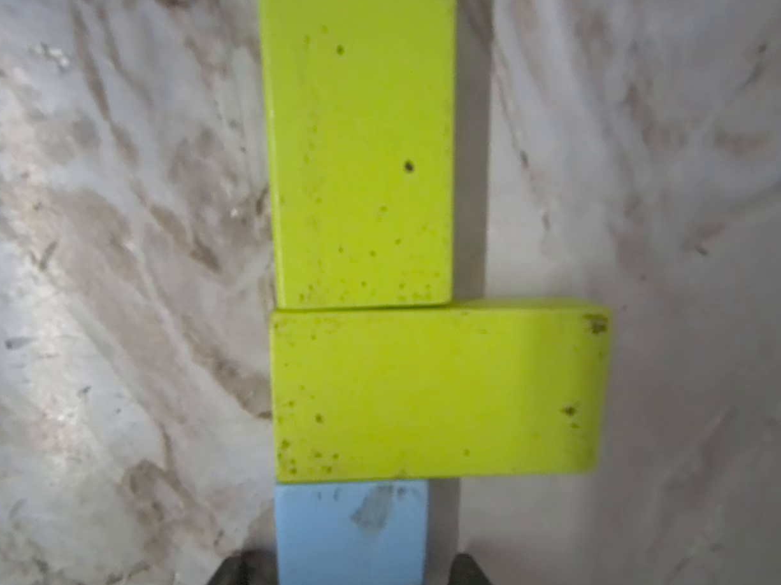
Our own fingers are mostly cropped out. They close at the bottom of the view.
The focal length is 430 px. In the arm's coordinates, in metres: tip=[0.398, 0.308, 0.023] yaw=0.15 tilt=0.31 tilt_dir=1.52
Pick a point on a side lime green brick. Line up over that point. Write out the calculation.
Side lime green brick: at (355, 19)
Going straight down, the gripper lands at: (352, 580)
Offset right in the image ~ -0.001 m
Offset up in the image ~ 0.098 m
Image right, in the arm's axes = (cos(yaw), sin(yaw)) = (cos(0.15), sin(0.15)) = (0.989, 0.149)
Image up, in the arm's axes = (-sin(yaw), cos(yaw)) = (-0.149, 0.989)
Move = offset right * image right + offset up * image up = -0.001 * (0.989, 0.149) + 0.098 * (-0.149, 0.989) = (-0.016, 0.097) m
Target = tip + move = (0.398, 0.308) + (-0.016, 0.097) = (0.382, 0.405) m
Distance to move = sqrt((-0.016)**2 + 0.097**2) = 0.098 m
Lined up before the move (within 0.02 m)? 0.098 >= 0.02, so no
